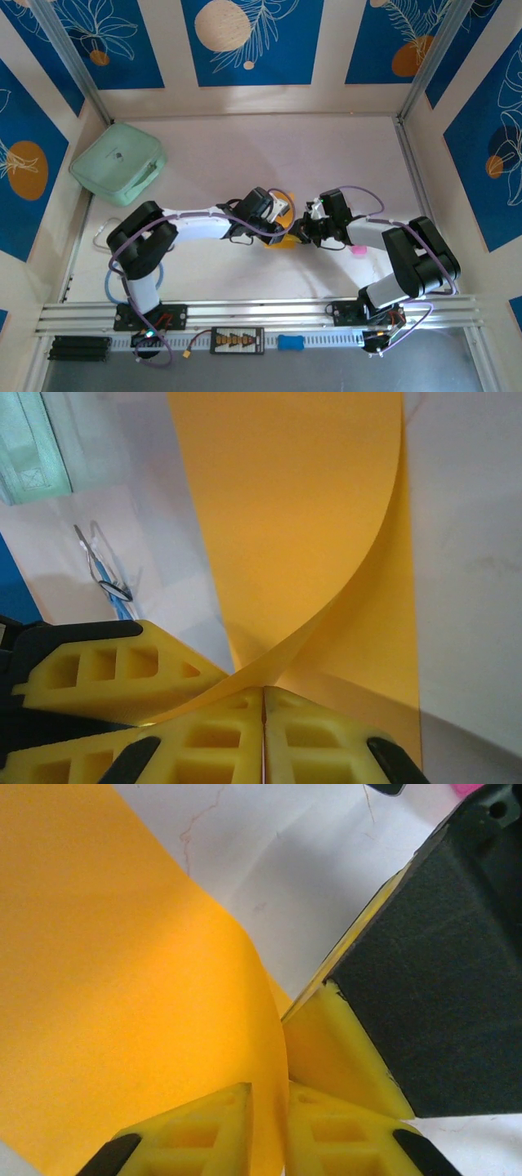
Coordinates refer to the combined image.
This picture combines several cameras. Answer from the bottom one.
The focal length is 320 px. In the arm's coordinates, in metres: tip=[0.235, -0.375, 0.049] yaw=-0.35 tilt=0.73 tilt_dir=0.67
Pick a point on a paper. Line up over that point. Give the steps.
Paper: pixel (122, 988)
Going straight down, the gripper lands at: (233, 1084)
Offset right in the image ~ -0.040 m
Offset up in the image ~ 0.034 m
Image right, in the arm's axes = (cos(yaw), sin(yaw)) = (cos(-0.35), sin(-0.35)) = (0.939, -0.343)
Image up, in the arm's axes = (-sin(yaw), cos(yaw)) = (0.343, 0.939)
Move = offset right * image right + offset up * image up = -0.040 * (0.939, -0.343) + 0.034 * (0.343, 0.939) = (-0.026, 0.046) m
Goal = tip + move = (0.235, -0.375) + (-0.026, 0.046) = (0.209, -0.329) m
Length of the move = sqrt((-0.026)**2 + 0.046**2) = 0.053 m
Lined up already (within 0.02 m)? 0.053 >= 0.02, so no
